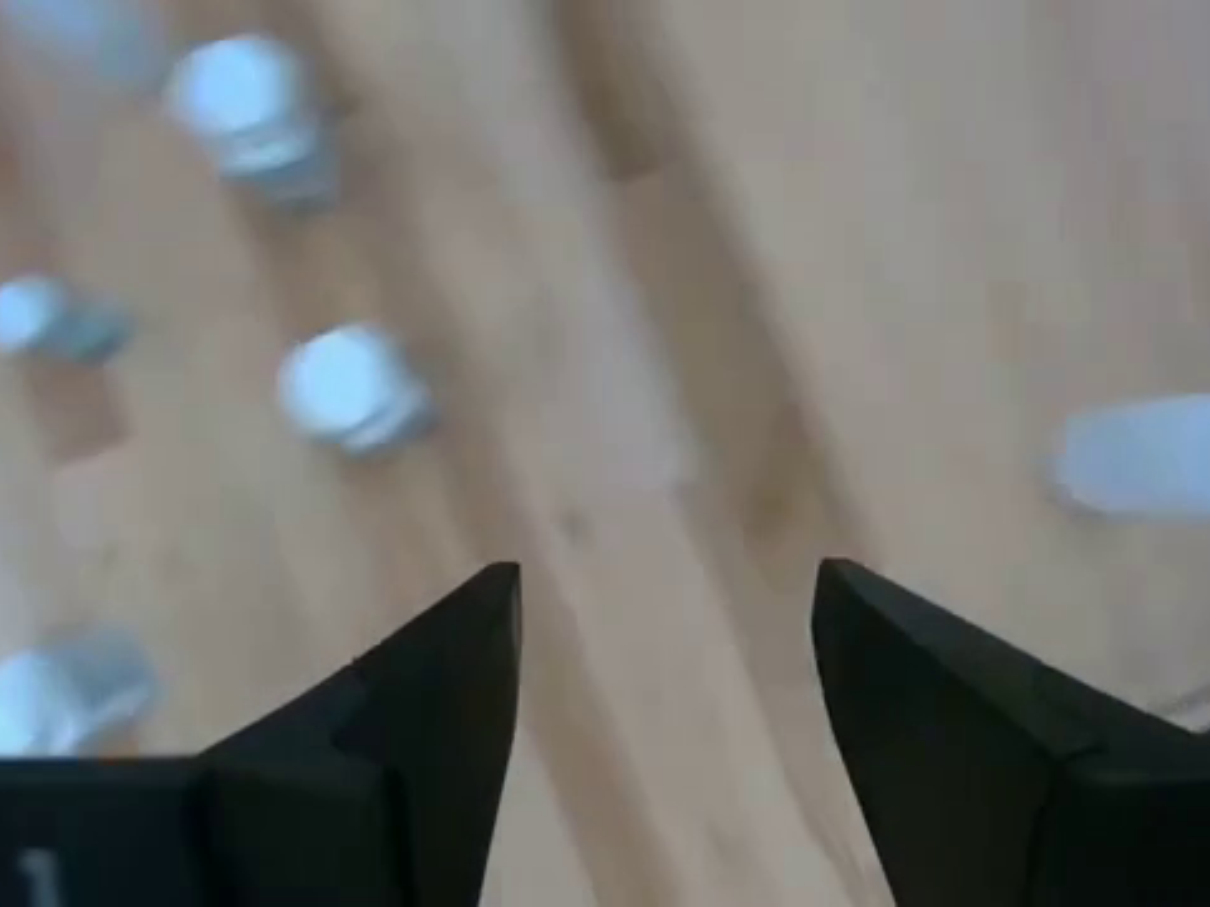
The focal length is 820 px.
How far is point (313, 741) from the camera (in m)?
0.061
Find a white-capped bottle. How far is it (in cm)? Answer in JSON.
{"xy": [356, 399], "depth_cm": 32.7}
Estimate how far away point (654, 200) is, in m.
0.414
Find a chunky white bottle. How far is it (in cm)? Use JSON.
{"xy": [69, 691], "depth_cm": 34.9}
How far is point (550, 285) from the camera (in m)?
0.413
